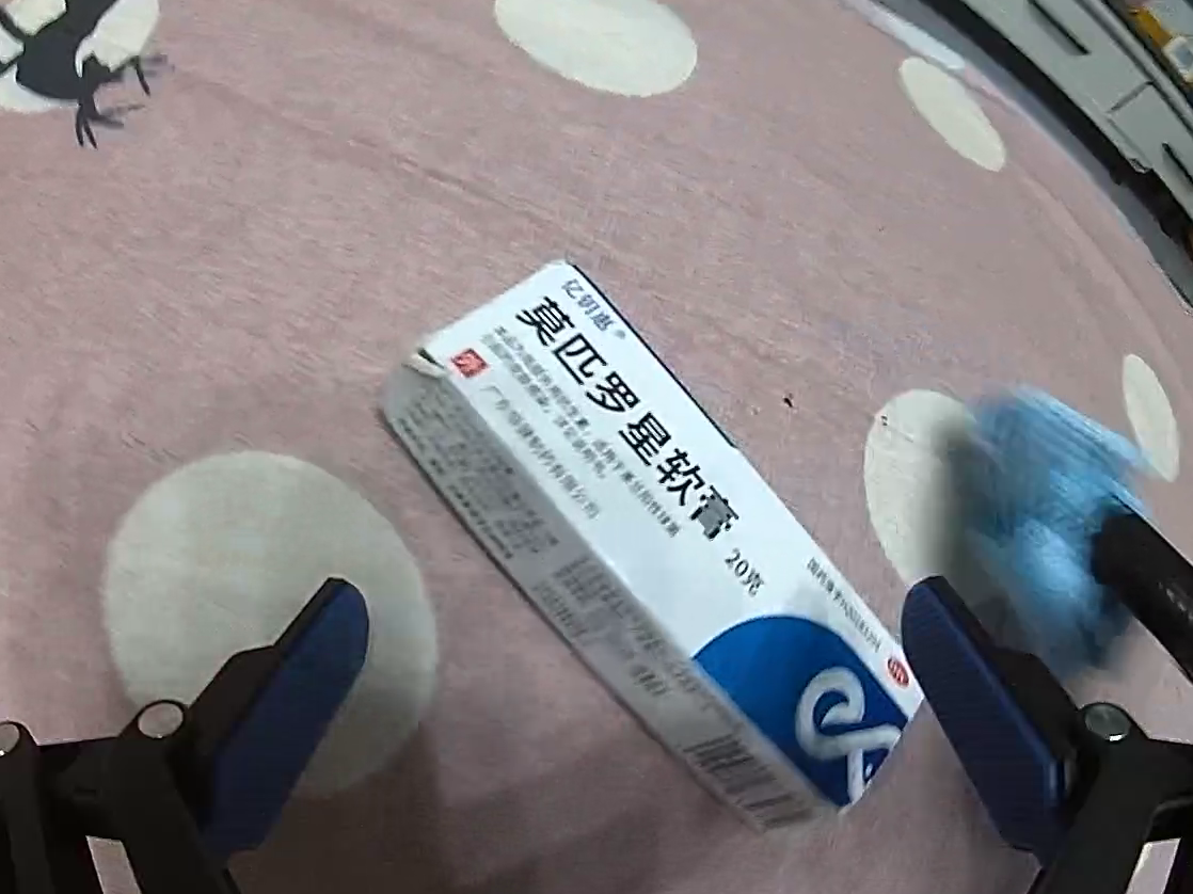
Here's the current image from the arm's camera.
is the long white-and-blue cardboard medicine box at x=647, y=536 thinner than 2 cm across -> no
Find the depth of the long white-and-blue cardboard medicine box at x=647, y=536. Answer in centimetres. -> 11.9
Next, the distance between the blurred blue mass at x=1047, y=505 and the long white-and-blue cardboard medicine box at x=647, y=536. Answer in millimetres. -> 108
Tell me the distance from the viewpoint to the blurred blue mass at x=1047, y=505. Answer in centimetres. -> 14.5
